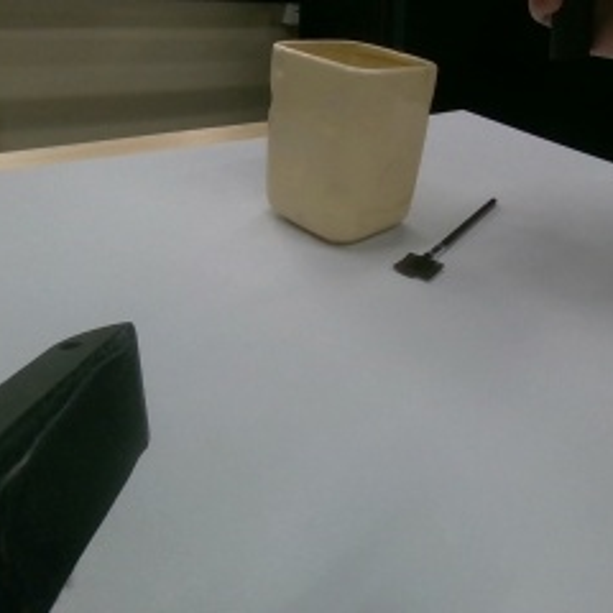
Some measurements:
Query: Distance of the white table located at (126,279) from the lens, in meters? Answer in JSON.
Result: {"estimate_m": 0.300}
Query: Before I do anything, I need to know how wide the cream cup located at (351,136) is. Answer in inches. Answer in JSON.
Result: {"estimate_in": 3.9}
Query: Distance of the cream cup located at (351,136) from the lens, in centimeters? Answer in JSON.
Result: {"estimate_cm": 31.8}
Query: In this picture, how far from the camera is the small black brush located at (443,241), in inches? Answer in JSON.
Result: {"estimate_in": 15.0}
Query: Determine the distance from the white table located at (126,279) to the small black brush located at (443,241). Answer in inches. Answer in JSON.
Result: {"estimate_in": 8.0}
